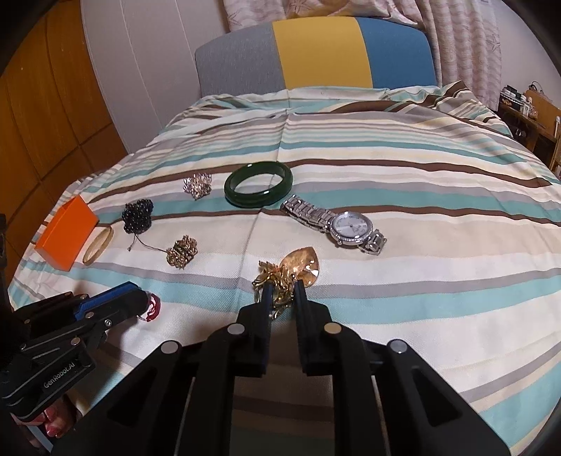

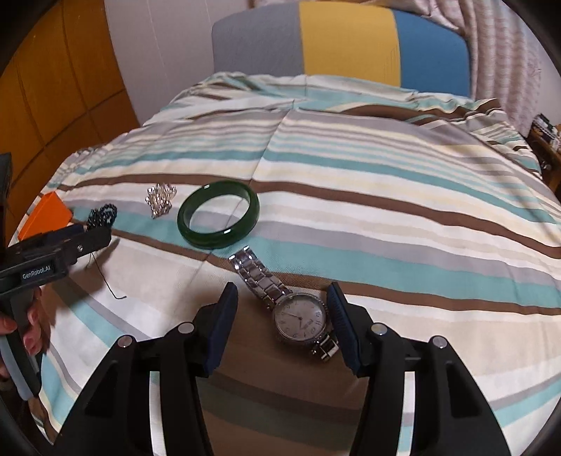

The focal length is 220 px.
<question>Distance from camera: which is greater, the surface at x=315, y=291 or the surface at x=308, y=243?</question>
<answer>surface at x=308, y=243</answer>
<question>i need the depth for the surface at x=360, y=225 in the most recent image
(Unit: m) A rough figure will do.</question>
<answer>0.16</answer>
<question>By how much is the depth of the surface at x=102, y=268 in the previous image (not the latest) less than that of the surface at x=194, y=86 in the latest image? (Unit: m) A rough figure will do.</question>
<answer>0.42</answer>
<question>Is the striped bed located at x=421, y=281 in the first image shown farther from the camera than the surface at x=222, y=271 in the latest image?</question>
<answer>no</answer>
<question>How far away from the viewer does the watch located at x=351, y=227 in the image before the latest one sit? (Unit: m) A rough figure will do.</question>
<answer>0.15</answer>
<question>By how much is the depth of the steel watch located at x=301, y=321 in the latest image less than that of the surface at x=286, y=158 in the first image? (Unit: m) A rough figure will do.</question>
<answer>0.14</answer>
